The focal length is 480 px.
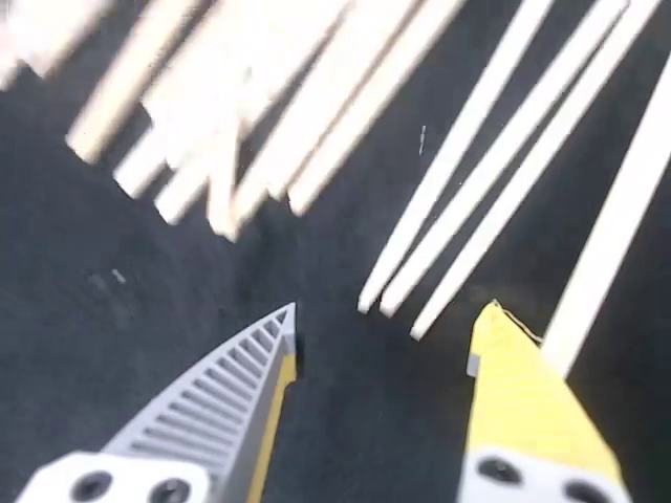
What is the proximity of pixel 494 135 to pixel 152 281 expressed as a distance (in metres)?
0.13

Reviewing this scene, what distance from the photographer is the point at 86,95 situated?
0.16 metres

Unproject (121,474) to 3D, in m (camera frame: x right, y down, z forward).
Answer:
(-0.030, 0.034, 0.071)

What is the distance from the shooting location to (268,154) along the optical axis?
16.4cm

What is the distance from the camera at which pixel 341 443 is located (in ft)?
0.55

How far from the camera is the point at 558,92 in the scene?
0.535ft

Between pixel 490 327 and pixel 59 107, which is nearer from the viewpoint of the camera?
pixel 490 327

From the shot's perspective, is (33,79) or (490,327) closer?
(490,327)

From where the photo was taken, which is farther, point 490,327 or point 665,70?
point 665,70

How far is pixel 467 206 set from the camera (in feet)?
0.53

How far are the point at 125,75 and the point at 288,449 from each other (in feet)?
0.46

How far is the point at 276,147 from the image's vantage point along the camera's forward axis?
162mm

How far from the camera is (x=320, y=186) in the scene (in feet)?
0.53

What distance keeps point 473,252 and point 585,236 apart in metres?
0.04

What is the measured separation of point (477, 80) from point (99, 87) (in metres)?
0.13

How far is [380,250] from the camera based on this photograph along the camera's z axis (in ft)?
0.54

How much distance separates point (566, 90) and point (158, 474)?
166mm

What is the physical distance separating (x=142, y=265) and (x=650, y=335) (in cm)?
17.9

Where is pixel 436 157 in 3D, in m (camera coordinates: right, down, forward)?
(0.039, -0.030, 0.164)

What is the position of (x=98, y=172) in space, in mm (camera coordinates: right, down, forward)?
(-78, -25, 165)

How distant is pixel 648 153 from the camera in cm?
16.4
